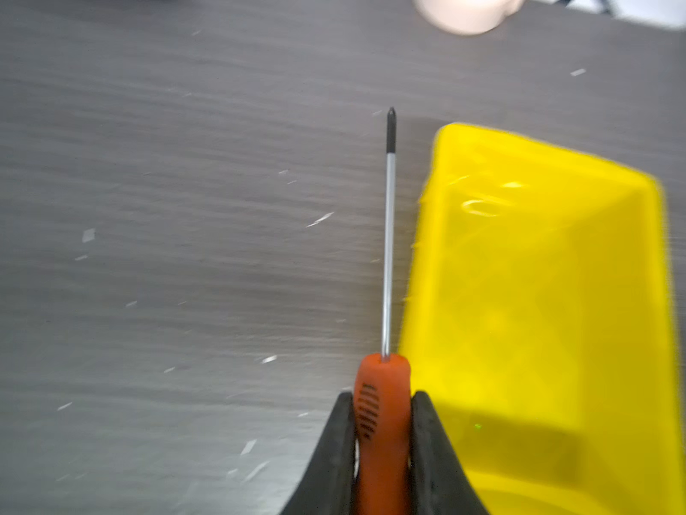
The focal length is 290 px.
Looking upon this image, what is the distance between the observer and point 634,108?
1.037 ft

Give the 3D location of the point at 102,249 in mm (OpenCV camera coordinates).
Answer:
(-196, -6, 260)

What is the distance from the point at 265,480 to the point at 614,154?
0.46m

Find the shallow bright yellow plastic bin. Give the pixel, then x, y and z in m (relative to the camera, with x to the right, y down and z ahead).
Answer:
[537,290], at (0.182, 0.029, 0.251)

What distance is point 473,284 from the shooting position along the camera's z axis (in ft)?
0.82

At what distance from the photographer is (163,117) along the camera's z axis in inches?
11.51

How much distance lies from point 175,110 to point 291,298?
0.21 m

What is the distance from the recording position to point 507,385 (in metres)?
0.23

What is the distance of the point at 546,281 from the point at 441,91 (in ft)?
0.72

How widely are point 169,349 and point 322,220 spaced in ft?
0.51

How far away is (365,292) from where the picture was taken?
0.25 meters

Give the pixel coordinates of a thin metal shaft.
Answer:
(387,249)

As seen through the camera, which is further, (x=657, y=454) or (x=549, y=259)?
(x=549, y=259)

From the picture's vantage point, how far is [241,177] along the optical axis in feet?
0.91

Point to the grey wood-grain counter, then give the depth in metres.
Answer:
(136, 223), 0.266 metres

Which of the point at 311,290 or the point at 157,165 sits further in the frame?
the point at 157,165

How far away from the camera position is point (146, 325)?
246 mm

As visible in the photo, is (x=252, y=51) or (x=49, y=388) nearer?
(x=49, y=388)

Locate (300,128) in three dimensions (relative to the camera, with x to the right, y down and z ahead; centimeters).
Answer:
(-4.0, -12.1, 29.2)

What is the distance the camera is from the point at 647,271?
7.33 inches
